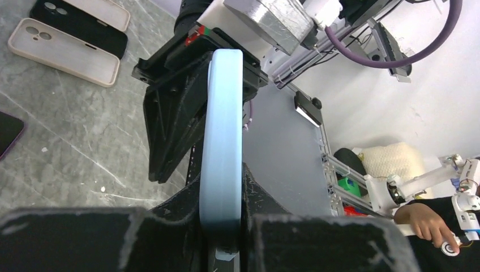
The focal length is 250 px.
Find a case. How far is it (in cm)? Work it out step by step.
Pixel: (222, 130)
Endpoints: (202, 154), (242, 154)
Size in the image = 242 - 202 = 40 px
Real size ≈ 1.2 cm
Distance from the camera = focal length · real size / size in the image = 250 · 1.2 / 40 = 7.5 cm
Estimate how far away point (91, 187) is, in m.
0.357
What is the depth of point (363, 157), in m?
1.616
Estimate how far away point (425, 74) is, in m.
1.145
